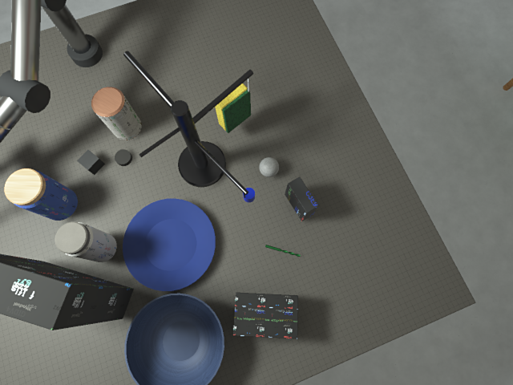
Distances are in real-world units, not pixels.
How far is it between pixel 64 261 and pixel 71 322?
27.9 cm

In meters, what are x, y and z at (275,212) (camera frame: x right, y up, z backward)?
(0.040, -0.044, -0.800)

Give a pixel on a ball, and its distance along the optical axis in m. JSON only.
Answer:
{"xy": [268, 167], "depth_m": 0.784}

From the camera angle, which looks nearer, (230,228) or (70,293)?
(70,293)

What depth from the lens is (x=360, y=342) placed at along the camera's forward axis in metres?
0.73

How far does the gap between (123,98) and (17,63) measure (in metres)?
0.18

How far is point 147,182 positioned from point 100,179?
0.344ft

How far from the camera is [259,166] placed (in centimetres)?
80.3

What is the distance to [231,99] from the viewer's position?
706 millimetres

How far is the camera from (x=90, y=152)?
80.1cm

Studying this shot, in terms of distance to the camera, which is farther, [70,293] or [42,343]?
[42,343]

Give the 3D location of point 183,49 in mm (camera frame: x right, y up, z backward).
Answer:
(-179, 349, -910)

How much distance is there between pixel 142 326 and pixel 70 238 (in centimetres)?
21.4

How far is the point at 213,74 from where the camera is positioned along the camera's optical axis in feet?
2.92

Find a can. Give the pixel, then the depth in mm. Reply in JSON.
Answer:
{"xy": [116, 113], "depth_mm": 733}

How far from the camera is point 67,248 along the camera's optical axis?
2.091ft

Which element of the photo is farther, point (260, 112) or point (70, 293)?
point (260, 112)

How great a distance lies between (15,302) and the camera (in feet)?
1.62

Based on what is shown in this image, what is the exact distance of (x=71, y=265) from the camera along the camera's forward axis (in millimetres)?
770
